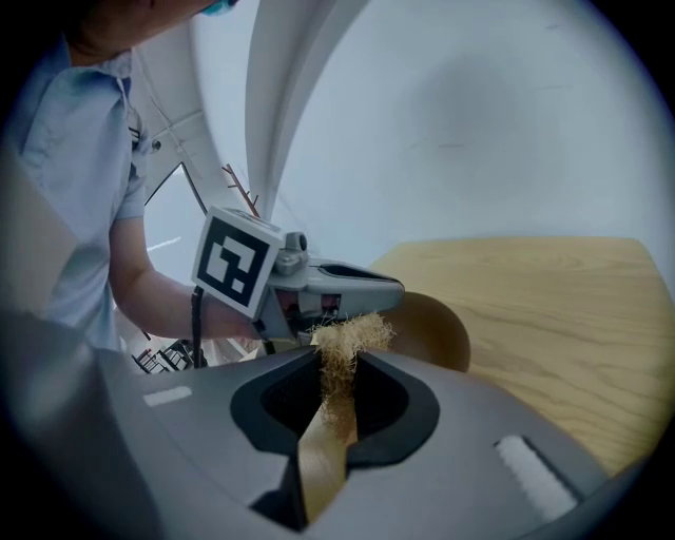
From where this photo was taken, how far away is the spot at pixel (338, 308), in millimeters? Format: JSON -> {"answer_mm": 136}
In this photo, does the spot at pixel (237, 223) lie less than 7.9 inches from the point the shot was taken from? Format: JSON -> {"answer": true}
